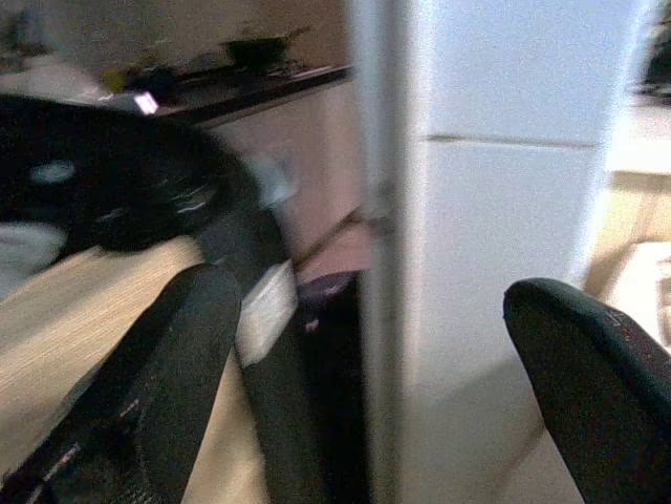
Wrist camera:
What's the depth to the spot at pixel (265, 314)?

about 0.342 metres

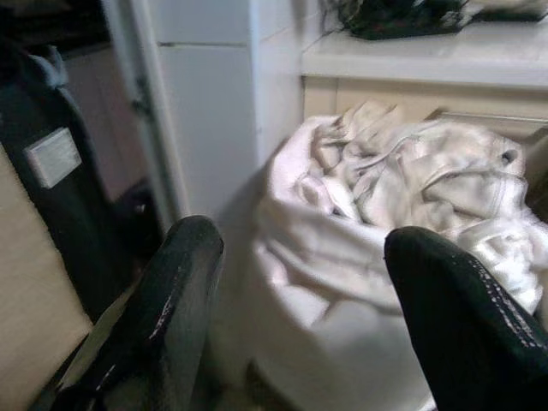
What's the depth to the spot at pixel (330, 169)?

about 0.514 metres

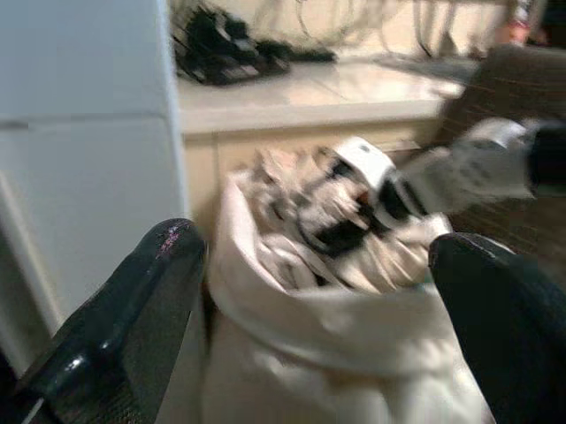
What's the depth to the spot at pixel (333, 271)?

about 0.428 metres

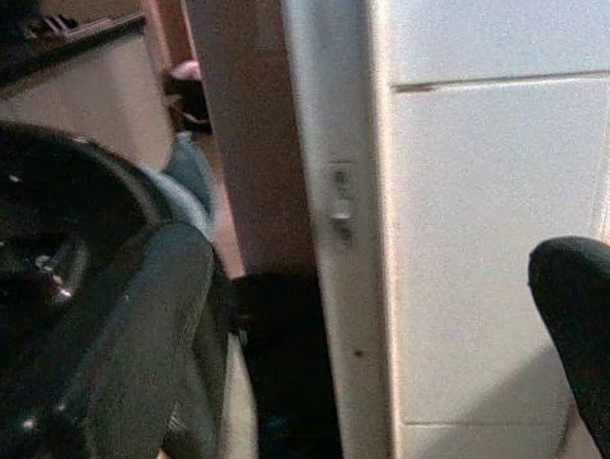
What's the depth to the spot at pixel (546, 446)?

about 0.426 metres

